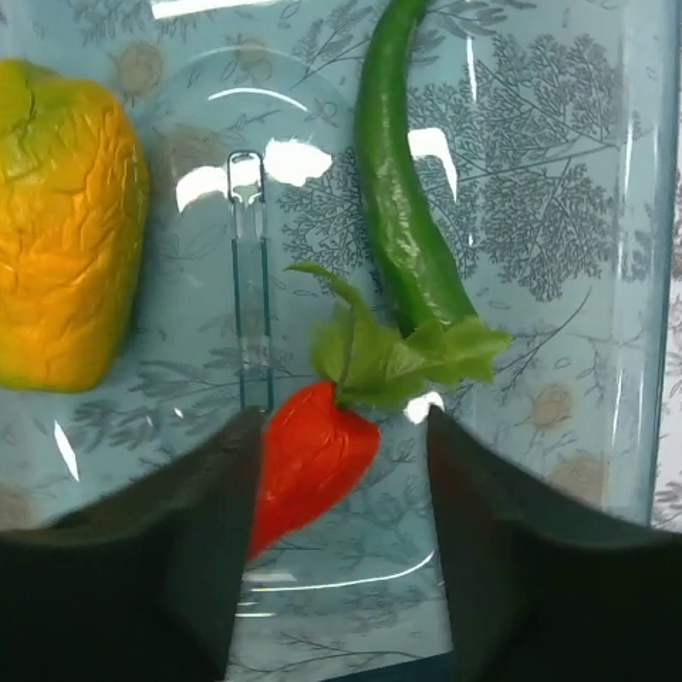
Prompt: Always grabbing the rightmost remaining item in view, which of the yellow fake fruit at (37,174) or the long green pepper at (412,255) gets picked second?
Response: the yellow fake fruit

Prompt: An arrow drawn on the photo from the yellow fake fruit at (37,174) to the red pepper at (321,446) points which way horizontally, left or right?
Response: right

